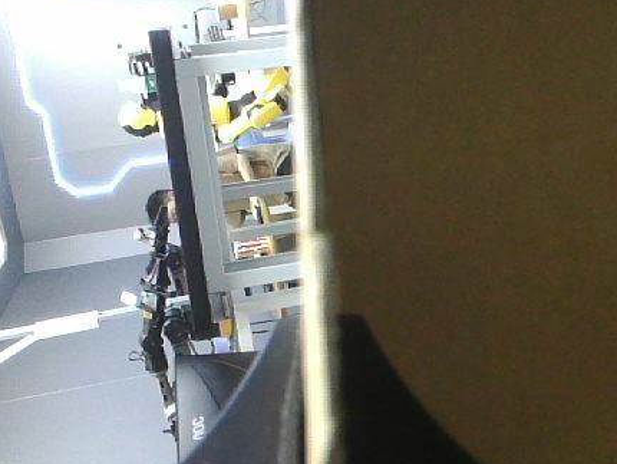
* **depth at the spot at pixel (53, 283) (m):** 4.69
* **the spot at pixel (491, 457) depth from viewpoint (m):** 0.15
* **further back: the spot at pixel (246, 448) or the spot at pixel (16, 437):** spot at pixel (16, 437)
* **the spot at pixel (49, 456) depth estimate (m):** 3.23
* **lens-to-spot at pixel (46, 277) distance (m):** 4.78
